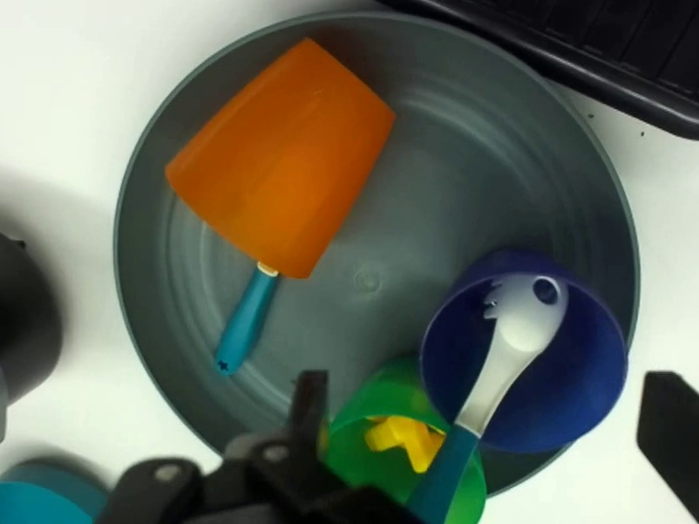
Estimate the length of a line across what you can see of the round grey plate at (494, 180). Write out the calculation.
Actual span ~ 23.9 cm
Edge pixels: (117, 274), (595, 141)
Apparent span = sqrt((595 - 117)**2 + (274 - 141)**2) = 496 px
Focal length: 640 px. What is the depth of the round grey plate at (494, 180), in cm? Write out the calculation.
Depth = focal length * actual span / apparent span = 640 * 23.9 / 496 = 30.8 cm
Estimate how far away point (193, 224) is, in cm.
34.7
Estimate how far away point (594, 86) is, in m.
0.261
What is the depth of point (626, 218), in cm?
26.8
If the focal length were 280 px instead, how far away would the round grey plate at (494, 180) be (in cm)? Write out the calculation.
Depth = focal length * actual span / apparent span = 280 * 23.9 / 496 = 13.5 cm
